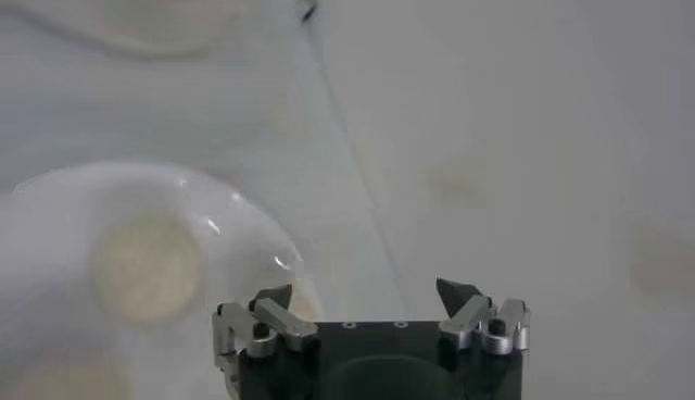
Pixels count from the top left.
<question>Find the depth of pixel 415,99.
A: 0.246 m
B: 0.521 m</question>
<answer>B</answer>
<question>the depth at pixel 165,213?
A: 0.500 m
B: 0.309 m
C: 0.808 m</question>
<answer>B</answer>
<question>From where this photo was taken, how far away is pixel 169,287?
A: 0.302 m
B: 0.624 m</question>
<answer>A</answer>
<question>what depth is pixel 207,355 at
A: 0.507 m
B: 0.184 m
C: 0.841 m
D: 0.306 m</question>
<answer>D</answer>
